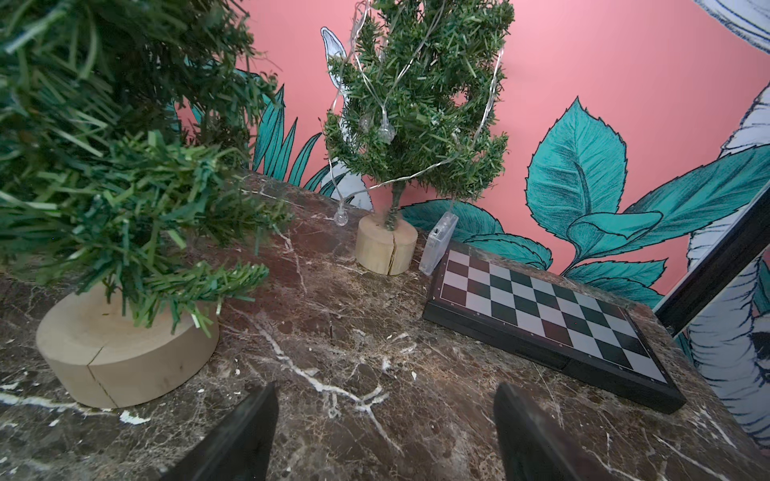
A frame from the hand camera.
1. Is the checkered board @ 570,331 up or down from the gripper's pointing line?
down
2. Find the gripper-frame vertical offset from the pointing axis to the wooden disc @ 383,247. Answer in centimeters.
down 8.6
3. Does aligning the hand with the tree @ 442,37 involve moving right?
yes
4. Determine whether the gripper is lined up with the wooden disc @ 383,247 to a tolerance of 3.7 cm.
no
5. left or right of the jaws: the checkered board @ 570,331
right
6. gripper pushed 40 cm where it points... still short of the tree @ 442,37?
no
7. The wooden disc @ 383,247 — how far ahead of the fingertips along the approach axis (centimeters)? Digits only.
28.4
